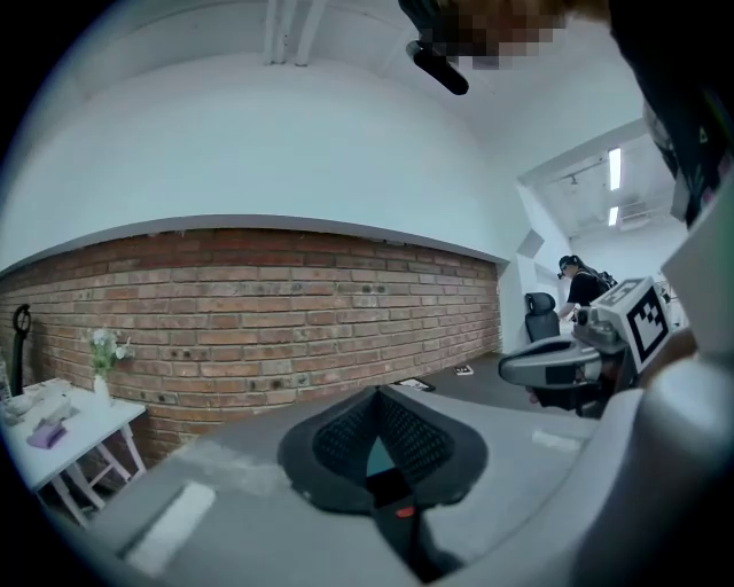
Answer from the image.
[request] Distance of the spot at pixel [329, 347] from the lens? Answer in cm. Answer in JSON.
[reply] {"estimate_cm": 63.4}
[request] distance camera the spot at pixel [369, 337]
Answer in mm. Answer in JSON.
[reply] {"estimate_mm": 701}
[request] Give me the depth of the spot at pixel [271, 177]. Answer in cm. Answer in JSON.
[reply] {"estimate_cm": 46.9}
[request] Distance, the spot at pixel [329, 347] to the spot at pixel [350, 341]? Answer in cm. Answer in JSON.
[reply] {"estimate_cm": 8.5}
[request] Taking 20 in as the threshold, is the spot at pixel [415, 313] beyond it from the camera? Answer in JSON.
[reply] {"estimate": true}
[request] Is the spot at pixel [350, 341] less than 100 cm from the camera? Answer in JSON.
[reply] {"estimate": true}
